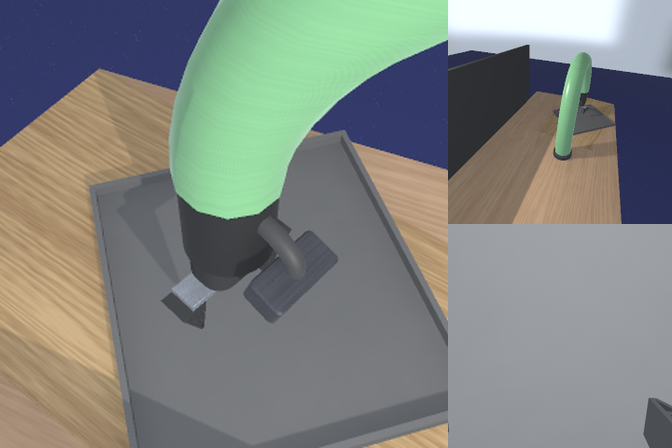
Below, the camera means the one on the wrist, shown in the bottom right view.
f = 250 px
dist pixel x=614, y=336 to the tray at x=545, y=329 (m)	0.033
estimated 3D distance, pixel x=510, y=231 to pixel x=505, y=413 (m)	0.089
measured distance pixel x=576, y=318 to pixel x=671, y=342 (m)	0.048
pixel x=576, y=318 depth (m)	0.120
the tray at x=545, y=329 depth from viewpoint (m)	0.120
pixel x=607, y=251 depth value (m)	0.113
